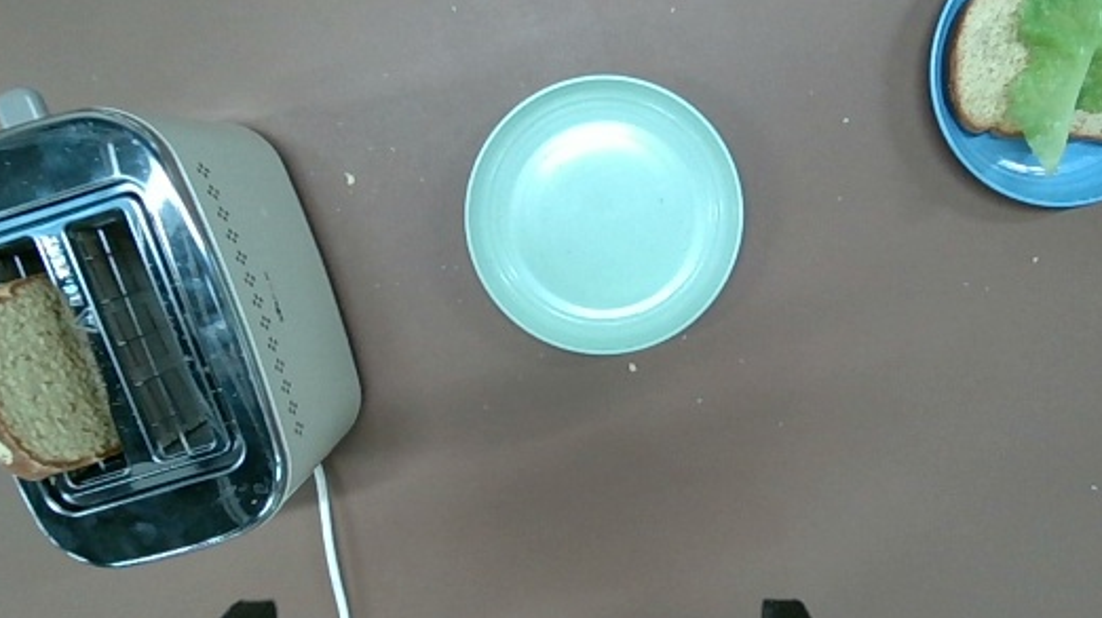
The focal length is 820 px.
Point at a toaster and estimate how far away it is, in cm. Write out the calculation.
Pixel: (167, 226)
Endpoints: (56, 115), (242, 532)
Span in pixels = sqrt((242 - 56)^2 + (532 - 115)^2) = 457 px
True span ≈ 24.5 cm
Depth = focal length * true span / span in pixels = 820 * 24.5 / 457 = 44.0 cm
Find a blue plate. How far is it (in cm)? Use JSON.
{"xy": [1096, 171], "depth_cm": 58.6}
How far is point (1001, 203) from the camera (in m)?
0.603
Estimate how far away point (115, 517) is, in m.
0.458
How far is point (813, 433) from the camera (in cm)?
63.5
